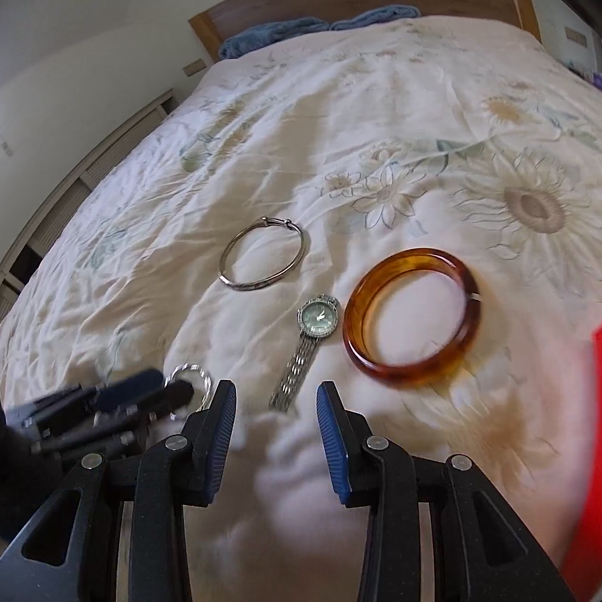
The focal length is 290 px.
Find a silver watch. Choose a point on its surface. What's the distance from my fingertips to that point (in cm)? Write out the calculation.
Where the fingertips would meet: at (277, 394), depth ≈ 12.9 cm
Silver watch: at (308, 340), depth ≈ 16.0 cm
Ahead = object depth − fingertip depth = 16.0 − 12.9 = 3.1 cm
Right of the fingertips ≈ 1.8 cm
Down from the fingertips ≈ -2.3 cm
Straight-line distance = √(ahead² + right² + down²) = √(3.1² + 1.8² + (-2.3)²) = 4.3 cm
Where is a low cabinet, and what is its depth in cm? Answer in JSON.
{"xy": [83, 184], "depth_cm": 115.4}
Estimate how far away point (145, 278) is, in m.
0.221
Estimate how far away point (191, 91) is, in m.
1.465
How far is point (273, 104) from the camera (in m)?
0.411
